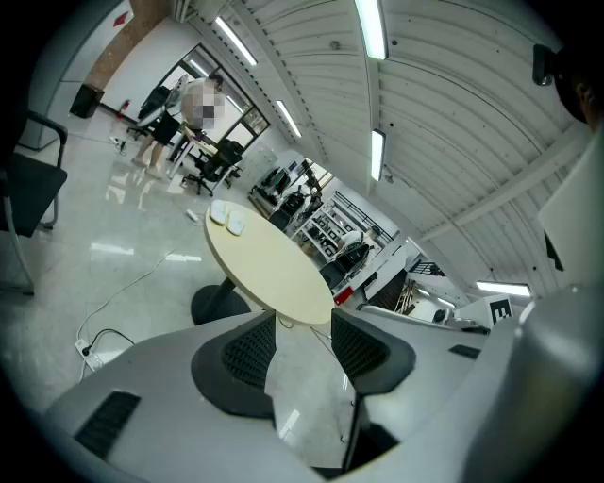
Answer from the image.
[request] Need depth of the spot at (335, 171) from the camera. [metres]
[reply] Around 4.506 metres.
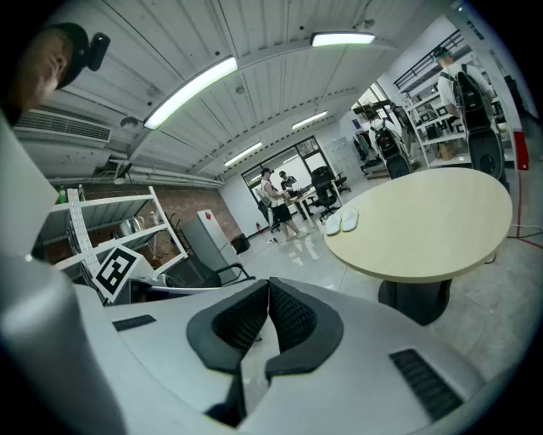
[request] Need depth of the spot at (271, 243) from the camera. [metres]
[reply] Around 3.379 metres.
